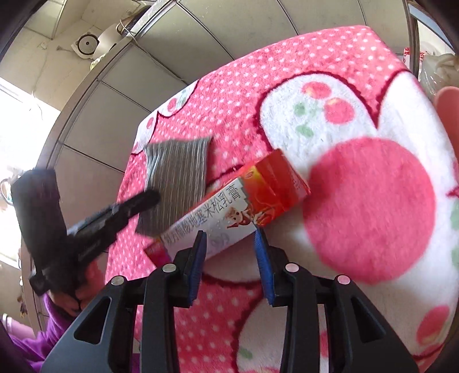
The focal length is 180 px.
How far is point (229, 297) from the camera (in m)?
0.132
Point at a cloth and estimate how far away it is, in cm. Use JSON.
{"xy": [330, 97], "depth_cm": 13.3}
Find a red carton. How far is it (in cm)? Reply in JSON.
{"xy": [266, 187], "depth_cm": 12.0}
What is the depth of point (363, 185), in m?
0.099
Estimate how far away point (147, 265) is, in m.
0.210
